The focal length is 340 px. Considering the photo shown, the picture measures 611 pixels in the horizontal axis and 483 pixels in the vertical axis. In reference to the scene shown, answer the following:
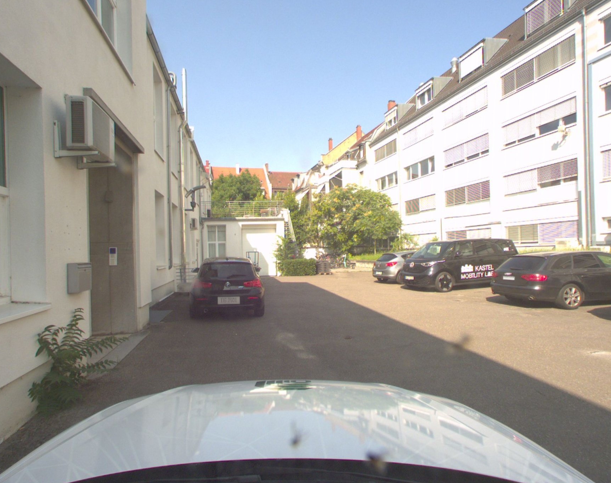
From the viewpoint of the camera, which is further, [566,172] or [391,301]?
[566,172]

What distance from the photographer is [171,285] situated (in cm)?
1247

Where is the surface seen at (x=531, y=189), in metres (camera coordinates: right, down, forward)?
(12.74, -2.90, 20.70)

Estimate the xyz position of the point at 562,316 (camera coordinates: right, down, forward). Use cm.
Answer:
(562, 164, 800)

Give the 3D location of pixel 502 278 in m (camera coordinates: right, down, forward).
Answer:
(5.19, 0.98, 9.56)

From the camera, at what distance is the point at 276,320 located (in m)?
7.74

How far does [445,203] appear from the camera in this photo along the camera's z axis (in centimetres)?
2730

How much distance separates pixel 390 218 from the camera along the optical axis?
29637 millimetres

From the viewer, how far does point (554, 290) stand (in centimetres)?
880

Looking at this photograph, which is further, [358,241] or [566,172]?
[358,241]

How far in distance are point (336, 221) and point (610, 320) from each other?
1049 inches

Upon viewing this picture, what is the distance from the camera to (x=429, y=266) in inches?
503

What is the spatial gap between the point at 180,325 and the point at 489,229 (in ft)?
72.8

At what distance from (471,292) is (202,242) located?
16.5 metres

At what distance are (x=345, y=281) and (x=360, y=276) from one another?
368 cm

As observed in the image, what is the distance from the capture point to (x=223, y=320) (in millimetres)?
7623

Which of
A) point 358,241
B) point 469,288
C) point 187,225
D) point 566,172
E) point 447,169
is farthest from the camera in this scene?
point 358,241

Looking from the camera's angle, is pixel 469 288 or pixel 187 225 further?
pixel 187 225

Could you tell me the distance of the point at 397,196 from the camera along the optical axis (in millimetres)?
33387

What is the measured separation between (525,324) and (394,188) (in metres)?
27.8

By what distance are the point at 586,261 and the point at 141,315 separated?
11.1 metres

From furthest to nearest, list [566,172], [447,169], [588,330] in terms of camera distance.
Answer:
[447,169], [566,172], [588,330]

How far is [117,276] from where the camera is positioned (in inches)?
243
